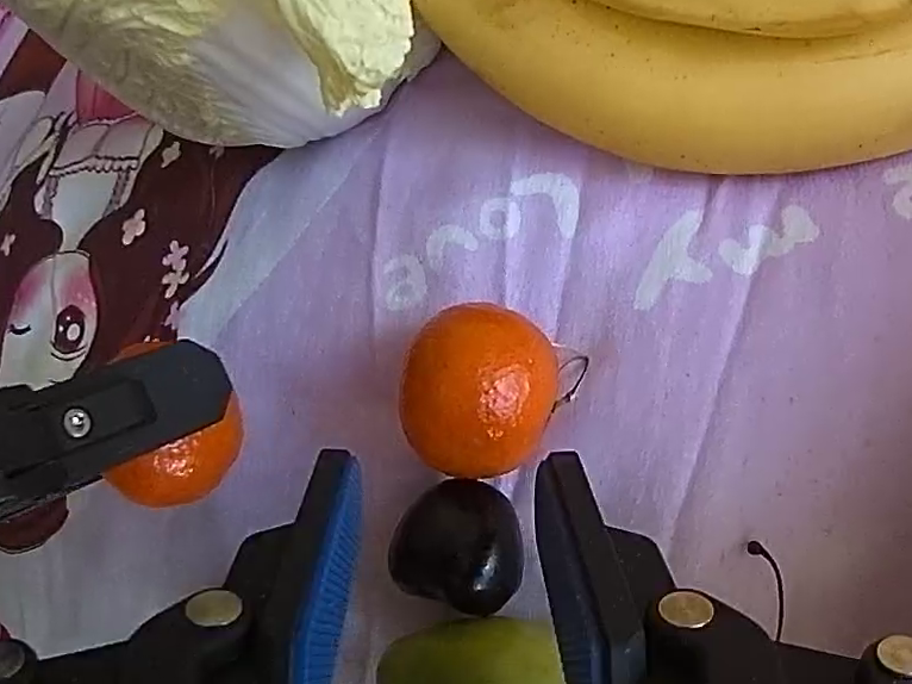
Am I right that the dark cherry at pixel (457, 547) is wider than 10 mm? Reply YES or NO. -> YES
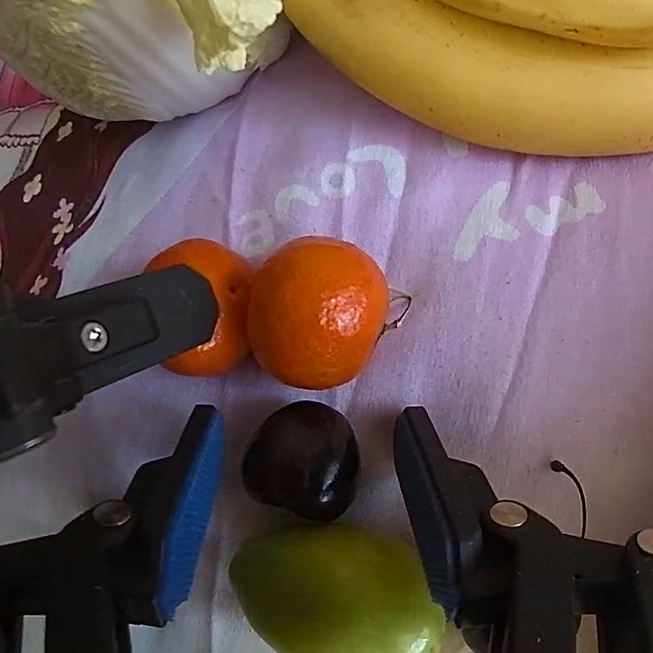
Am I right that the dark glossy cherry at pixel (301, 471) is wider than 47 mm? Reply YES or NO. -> NO
